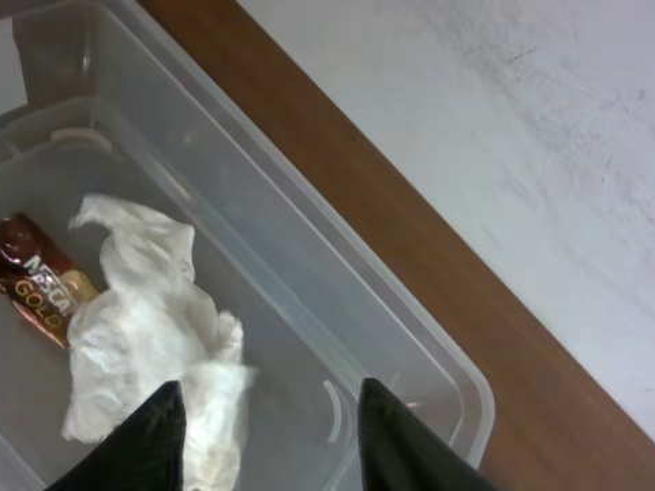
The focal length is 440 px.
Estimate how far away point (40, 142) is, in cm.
29.7
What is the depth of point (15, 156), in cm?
28.6
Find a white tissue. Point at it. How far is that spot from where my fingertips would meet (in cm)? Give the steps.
Where the fingertips would meet: at (271, 403), depth ≈ 9.5 cm
White tissue: at (152, 336), depth ≈ 23.5 cm
Ahead = object depth - fingertip depth = 23.5 - 9.5 = 14.0 cm
Right of the fingertips ≈ -6.5 cm
Down from the fingertips ≈ 1.4 cm
Distance = sqrt(ahead^2 + right^2 + down^2) = sqrt(14.0^2 + (-6.5)^2 + 1.4^2) = 15.5 cm
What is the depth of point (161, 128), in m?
0.300
